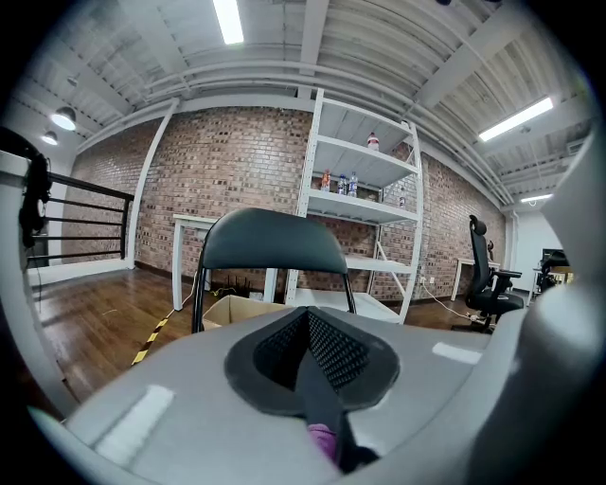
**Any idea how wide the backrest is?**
approximately 17 cm

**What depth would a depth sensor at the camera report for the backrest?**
approximately 39 cm

